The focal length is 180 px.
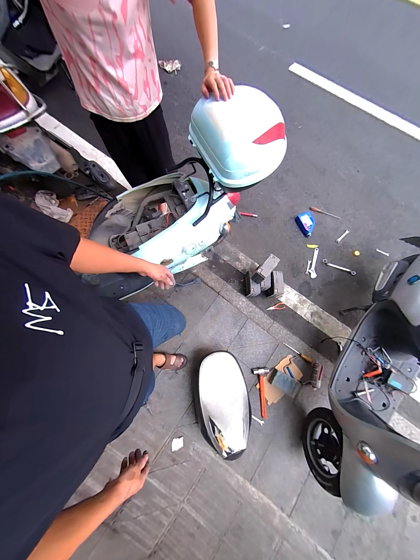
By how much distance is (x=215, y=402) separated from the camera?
1043 millimetres

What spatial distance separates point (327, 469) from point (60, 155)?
241.4 centimetres

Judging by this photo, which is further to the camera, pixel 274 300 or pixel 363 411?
pixel 274 300

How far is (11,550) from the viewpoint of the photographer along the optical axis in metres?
0.178

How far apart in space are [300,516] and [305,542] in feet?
0.335

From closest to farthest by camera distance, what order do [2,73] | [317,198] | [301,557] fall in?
[2,73]
[301,557]
[317,198]

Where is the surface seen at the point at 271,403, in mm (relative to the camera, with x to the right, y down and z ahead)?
(429, 861, 1273)

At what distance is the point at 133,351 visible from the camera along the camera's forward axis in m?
0.353

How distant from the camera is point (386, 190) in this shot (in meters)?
1.770

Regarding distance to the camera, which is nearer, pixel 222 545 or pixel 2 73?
pixel 2 73

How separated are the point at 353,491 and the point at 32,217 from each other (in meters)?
1.480

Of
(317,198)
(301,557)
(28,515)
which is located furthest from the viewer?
(317,198)

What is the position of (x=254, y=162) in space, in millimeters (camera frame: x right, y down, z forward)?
(153, -404, 625)

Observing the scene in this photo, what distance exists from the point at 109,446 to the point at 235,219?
1563 mm

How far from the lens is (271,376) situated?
4.290 ft

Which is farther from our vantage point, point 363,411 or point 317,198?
point 317,198

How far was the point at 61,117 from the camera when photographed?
5.632ft

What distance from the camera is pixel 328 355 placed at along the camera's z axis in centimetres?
138.2

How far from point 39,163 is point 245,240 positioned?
4.583ft

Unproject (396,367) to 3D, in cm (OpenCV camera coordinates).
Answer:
(107.6, 50.8, 105.5)

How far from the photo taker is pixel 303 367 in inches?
52.93

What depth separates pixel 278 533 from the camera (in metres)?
1.079

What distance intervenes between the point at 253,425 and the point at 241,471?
0.260 m
